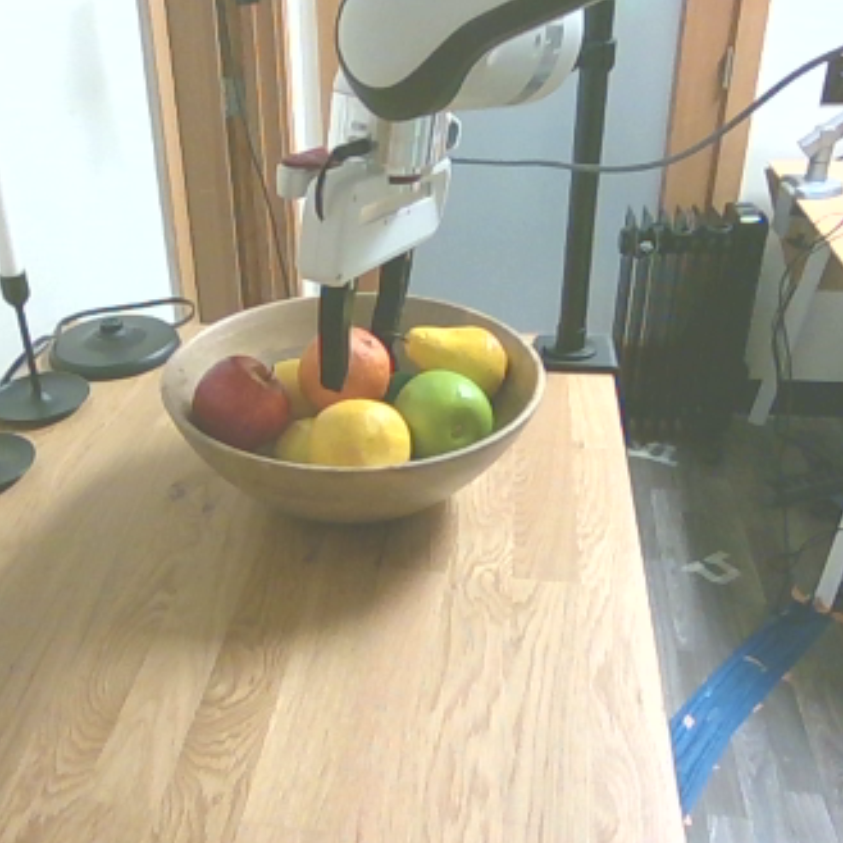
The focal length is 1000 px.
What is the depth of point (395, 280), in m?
0.84
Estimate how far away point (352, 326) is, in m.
0.78
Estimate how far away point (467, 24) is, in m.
0.55
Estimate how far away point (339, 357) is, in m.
0.79
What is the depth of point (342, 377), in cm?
79.6
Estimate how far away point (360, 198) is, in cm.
70.7
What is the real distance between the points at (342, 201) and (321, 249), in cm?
3.7
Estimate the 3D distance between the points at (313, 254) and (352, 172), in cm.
6.4
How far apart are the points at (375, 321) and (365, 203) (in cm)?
15.9
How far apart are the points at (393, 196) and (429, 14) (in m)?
0.21
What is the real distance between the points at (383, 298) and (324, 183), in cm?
18.6
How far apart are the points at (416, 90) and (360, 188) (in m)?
0.12
